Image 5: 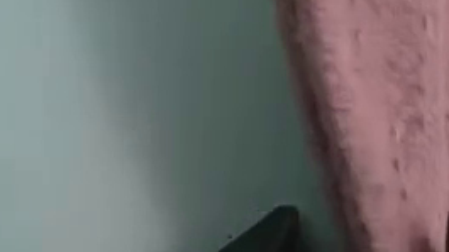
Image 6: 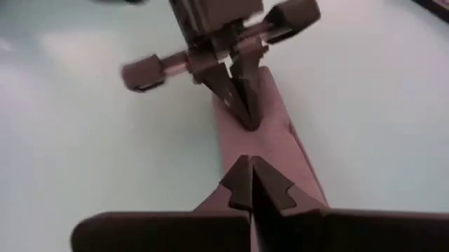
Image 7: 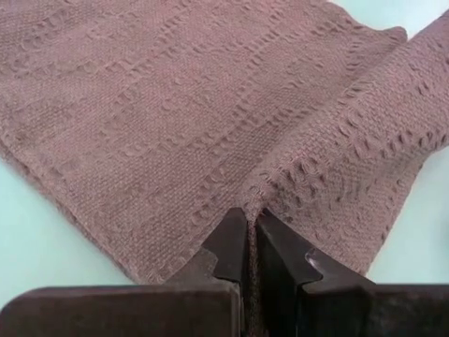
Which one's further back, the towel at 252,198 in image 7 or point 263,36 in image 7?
Of the towel at 252,198 in image 7 and point 263,36 in image 7, the more remote from the camera is point 263,36 in image 7.
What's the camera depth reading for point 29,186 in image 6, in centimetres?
As far as I can tell, point 29,186 in image 6 is 24.3 centimeters from the camera.
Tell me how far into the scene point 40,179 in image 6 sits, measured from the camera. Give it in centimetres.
Relative to the camera, point 40,179 in image 6 sits at a depth of 24.7 centimeters.
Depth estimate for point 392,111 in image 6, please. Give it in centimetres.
Point 392,111 in image 6 is at a depth of 26.7 centimeters.
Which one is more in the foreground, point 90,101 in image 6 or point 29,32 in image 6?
Point 90,101 in image 6 and point 29,32 in image 6 differ in depth, and the closer of them is point 90,101 in image 6.
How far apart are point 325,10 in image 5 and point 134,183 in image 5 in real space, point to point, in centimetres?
As the crow flies, point 325,10 in image 5 to point 134,183 in image 5 is 4.6 centimeters.
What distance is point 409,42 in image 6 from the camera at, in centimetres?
Point 409,42 in image 6 lies at roughly 33.0 centimeters from the camera.
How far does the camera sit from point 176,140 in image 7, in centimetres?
From where the picture was taken, point 176,140 in image 7 is about 17.2 centimeters away.
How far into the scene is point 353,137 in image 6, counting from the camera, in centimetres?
Along the camera's viewing axis, point 353,137 in image 6 is 25.2 centimeters out.
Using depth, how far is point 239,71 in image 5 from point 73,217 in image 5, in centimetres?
The actual distance between point 239,71 in image 5 and point 73,217 in image 5 is close to 3.9 centimeters.
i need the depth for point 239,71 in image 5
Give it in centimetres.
Along the camera's viewing axis, point 239,71 in image 5 is 10.4 centimeters out.
